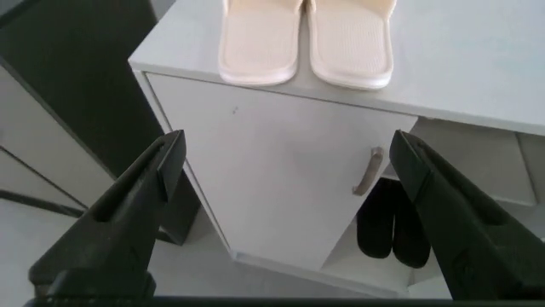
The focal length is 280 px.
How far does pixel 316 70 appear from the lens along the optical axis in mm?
259

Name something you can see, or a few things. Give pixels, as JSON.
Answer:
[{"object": "black slippers", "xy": [392, 223]}]

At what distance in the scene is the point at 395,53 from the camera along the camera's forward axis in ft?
0.961

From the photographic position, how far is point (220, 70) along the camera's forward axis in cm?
26.7

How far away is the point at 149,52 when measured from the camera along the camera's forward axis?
0.296 m
